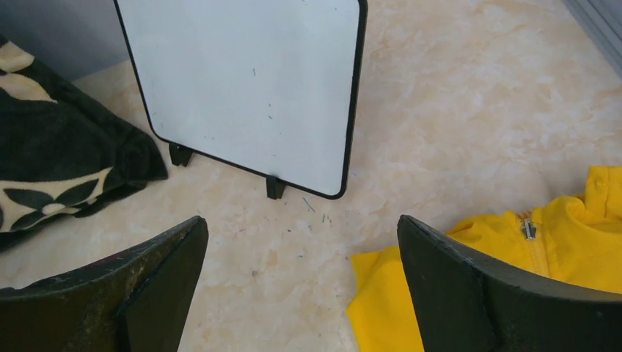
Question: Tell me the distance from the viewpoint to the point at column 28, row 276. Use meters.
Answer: 0.458 m

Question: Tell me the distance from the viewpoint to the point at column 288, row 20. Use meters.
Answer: 0.270 m

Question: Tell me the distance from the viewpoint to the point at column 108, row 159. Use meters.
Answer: 0.444 m

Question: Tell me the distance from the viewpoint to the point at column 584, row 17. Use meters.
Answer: 0.384 m

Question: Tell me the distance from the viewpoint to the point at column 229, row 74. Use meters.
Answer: 0.331 m

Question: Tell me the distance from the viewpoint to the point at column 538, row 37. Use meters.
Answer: 0.388 m

